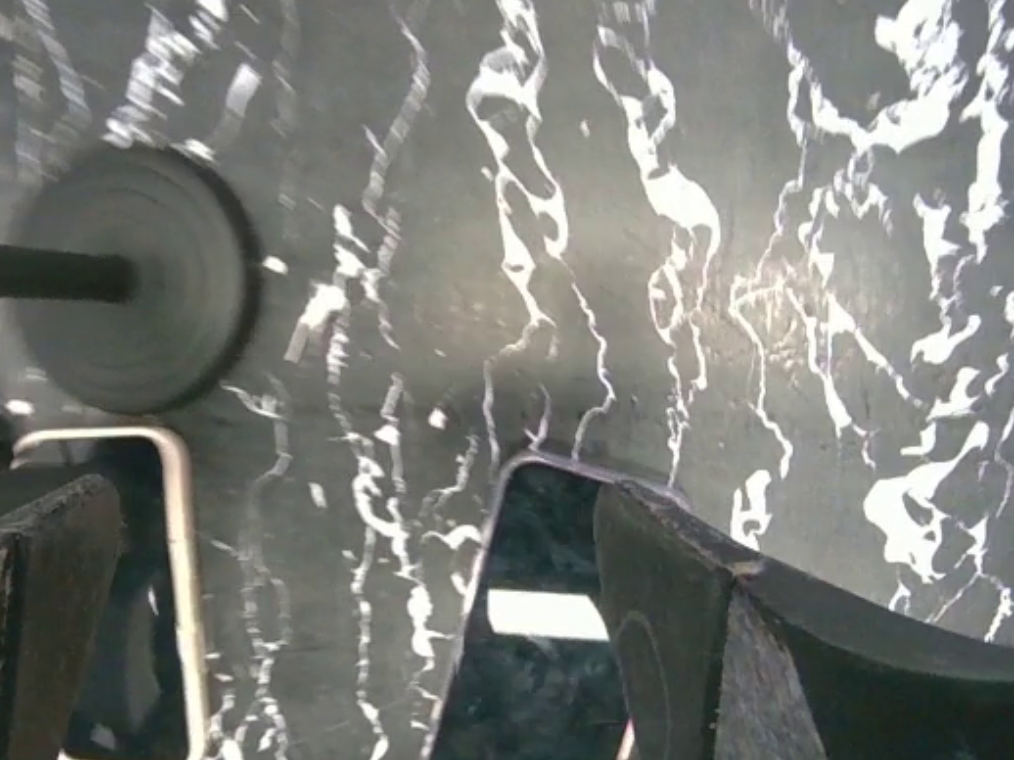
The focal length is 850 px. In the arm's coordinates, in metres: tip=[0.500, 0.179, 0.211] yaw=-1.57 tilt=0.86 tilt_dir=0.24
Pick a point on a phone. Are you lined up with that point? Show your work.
Phone: at (138, 719)
Where the gripper would land if lowered straight down: (494, 420)
Offset right in the image ≈ -0.155 m
Offset up in the image ≈ -0.134 m
Image right, in the arm's axes = (cos(yaw), sin(yaw)) = (cos(-1.57), sin(-1.57)) = (0.001, -1.000)
Image up, in the arm's axes = (-sin(yaw), cos(yaw)) = (1.000, 0.001)
Move = offset right × image right + offset up × image up = -0.155 × (0.001, -1.000) + (-0.134) × (1.000, 0.001) = (-0.134, 0.155) m
Target = tip + move = (0.500, 0.179) + (-0.134, 0.155) = (0.366, 0.334) m
Length of the move = √((-0.134)² + 0.155²) = 0.205 m
Lined up (within 0.02 m)? 0.205 ≥ 0.02, so no
